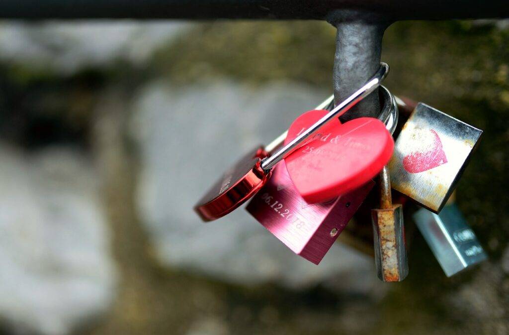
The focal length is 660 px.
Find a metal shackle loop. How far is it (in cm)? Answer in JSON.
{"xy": [327, 118], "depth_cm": 27.1}
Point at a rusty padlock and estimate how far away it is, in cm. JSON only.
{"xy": [389, 229], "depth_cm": 27.5}
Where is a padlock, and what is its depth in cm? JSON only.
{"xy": [264, 164], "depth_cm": 28.6}
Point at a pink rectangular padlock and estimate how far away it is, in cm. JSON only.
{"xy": [302, 215], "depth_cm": 28.2}
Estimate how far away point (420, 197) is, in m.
0.278
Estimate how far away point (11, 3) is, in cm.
37.4
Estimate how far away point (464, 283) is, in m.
0.378
